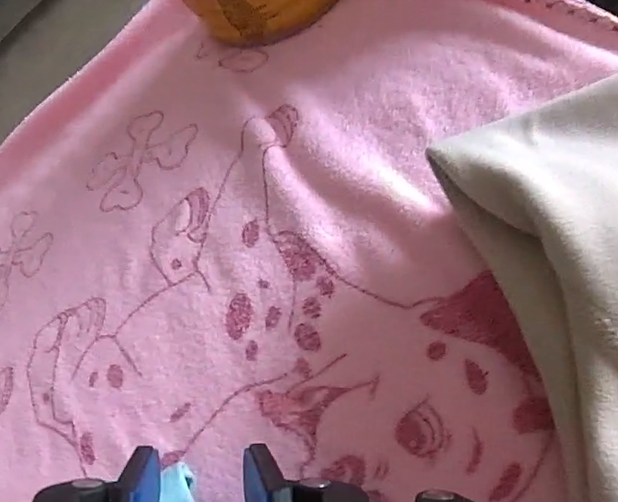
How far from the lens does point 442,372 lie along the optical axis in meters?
0.159

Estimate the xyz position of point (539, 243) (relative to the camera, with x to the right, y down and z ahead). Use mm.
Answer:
(59, -3, 135)

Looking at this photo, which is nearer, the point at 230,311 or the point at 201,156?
the point at 230,311

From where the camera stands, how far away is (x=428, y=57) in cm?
22.6

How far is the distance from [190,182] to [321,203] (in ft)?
0.241

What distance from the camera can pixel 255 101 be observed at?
0.261 meters

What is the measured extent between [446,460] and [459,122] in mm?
119

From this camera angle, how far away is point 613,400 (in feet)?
0.352

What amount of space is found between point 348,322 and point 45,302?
0.540 feet

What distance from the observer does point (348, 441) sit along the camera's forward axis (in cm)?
16.1

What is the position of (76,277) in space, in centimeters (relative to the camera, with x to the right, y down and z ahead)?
(-11.2, 1.1, 25.8)

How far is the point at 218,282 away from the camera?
0.215 meters

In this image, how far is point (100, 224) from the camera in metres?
0.270

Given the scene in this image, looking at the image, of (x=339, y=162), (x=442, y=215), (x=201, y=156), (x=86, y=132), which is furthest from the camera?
(x=86, y=132)

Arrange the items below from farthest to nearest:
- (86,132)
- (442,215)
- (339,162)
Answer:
(86,132)
(339,162)
(442,215)

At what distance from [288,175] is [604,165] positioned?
0.125m

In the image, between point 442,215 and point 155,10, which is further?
point 155,10

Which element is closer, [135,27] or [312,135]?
[312,135]

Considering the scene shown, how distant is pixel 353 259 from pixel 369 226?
0.013 metres

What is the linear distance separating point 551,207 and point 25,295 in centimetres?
25.6

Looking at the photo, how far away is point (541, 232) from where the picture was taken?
13.1 cm

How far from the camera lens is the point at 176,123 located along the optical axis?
28.3 centimetres

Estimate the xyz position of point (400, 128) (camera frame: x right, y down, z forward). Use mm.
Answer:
(36, -47, 214)
